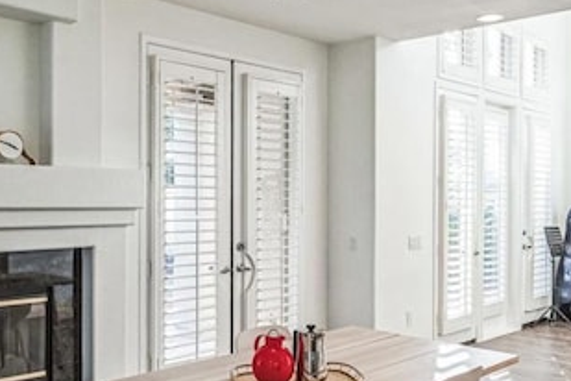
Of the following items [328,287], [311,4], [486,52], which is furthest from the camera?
[486,52]

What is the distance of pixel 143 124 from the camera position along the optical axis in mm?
4101

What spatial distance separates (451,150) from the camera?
19.8 feet

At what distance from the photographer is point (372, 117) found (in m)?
5.20

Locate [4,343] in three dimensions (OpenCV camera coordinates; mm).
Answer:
(-1490, 809, 3434)

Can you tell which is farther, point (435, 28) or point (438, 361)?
point (435, 28)

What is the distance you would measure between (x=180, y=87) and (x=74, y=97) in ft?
2.75

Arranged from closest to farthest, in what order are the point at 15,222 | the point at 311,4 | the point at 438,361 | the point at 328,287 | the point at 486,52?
1. the point at 438,361
2. the point at 15,222
3. the point at 311,4
4. the point at 328,287
5. the point at 486,52

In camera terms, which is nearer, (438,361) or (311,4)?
(438,361)

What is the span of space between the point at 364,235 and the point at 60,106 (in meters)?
2.58

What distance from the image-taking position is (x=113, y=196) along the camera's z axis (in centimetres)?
366

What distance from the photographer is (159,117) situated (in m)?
4.16

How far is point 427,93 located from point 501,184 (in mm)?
1668

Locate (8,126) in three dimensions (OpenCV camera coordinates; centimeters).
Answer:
(-149, -34, 351)

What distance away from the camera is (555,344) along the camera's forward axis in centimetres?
643

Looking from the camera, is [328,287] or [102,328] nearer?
[102,328]

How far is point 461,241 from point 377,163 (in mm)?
1477

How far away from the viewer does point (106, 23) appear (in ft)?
13.0

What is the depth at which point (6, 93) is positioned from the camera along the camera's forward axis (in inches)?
139

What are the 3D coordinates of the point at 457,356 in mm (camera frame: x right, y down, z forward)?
(718, 696, 2803)

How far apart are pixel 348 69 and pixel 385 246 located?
1445mm

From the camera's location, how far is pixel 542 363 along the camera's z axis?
18.6ft

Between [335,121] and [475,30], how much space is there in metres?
1.92
